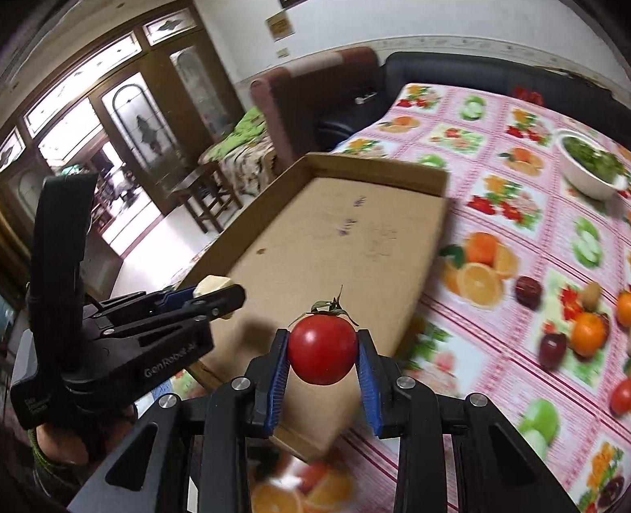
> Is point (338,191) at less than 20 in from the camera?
yes
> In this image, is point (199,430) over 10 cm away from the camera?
no
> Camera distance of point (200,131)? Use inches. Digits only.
101.8
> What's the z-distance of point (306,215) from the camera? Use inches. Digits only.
12.0
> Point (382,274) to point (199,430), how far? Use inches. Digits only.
7.5
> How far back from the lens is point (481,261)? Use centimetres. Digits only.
19.8
